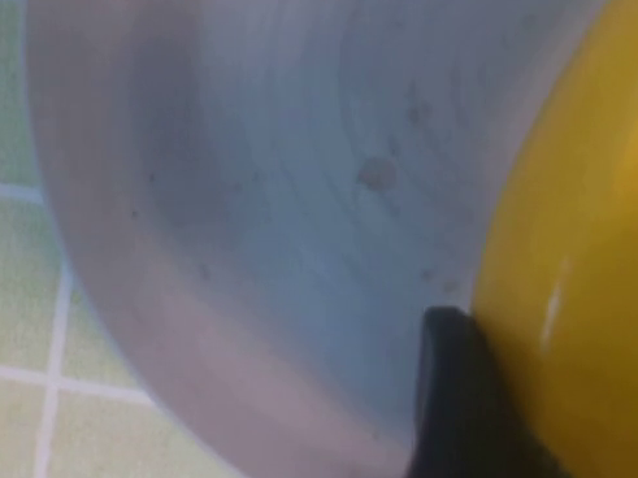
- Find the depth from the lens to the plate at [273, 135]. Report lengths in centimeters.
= 16.5
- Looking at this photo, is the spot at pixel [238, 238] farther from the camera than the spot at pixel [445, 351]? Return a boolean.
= True
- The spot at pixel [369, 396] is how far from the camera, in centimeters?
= 17.3
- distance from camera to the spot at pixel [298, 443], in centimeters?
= 17.0
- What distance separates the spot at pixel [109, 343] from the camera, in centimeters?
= 16.8
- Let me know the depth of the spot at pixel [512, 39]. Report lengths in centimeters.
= 16.1
